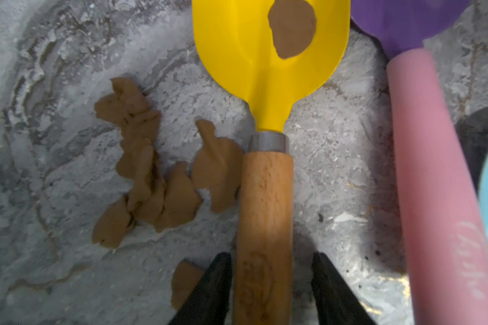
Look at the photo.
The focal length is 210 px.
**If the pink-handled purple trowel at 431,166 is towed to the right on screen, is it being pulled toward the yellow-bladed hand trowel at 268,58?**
No.

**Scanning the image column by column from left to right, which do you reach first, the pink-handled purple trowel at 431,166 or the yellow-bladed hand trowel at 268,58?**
The yellow-bladed hand trowel.

